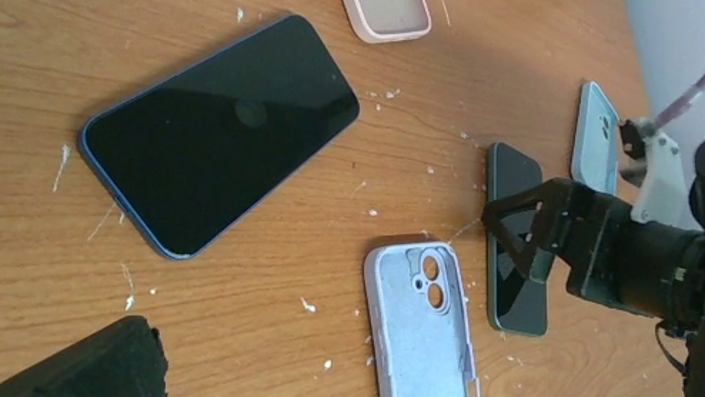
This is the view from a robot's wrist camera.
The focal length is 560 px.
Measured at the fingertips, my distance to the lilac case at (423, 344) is 10.1 inches.
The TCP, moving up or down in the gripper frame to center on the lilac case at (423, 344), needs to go 7.0 inches down.
